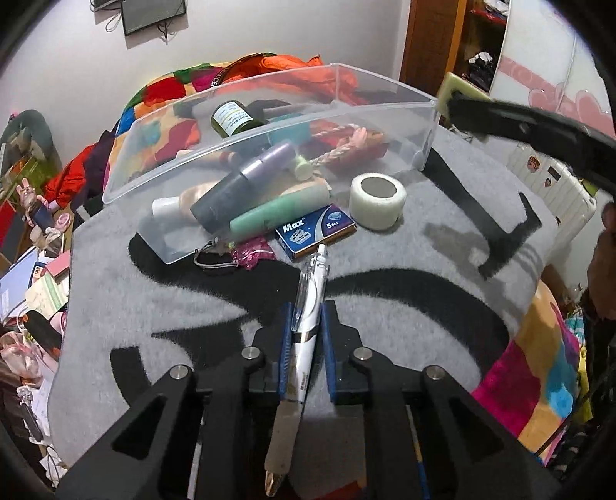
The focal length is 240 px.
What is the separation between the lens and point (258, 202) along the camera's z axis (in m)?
0.154

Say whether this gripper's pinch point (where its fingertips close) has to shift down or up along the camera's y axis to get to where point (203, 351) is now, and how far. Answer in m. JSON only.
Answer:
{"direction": "down", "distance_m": 0.023}

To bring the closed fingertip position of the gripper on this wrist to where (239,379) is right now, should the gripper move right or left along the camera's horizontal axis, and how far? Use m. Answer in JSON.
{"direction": "left", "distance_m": 0.021}

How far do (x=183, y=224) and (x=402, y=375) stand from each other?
0.143 m

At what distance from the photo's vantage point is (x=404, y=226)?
0.545ft

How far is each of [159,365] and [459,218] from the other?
245mm

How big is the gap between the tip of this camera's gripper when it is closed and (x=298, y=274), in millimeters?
24

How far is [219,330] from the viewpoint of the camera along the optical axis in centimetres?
12.2

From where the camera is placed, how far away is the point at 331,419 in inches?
3.61

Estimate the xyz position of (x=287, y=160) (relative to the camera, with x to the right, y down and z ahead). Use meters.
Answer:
(-0.013, -0.054, 0.139)

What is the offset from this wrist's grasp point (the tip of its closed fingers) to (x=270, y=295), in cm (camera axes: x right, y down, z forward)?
(-2.2, -0.7, 0.5)

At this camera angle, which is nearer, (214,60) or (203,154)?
(203,154)

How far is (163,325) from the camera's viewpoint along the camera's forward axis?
0.123m

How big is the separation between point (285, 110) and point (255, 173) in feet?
0.577

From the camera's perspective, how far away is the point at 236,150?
0.381 ft

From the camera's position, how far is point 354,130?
144 mm

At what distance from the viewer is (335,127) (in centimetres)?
13.5

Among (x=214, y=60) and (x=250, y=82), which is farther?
(x=214, y=60)

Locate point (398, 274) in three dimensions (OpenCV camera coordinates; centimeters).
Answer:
(5.7, 1.6, 14.1)

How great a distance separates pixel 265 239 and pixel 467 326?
0.145 metres

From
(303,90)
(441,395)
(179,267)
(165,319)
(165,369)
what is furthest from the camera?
(303,90)

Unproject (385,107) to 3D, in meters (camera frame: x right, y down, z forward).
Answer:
(0.053, -0.098, 0.138)

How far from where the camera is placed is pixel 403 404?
52 mm

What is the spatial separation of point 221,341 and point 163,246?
76 millimetres

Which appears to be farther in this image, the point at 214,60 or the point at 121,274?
the point at 214,60

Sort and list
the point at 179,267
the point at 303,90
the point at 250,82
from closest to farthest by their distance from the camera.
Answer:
the point at 179,267
the point at 250,82
the point at 303,90

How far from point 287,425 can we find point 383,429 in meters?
0.059
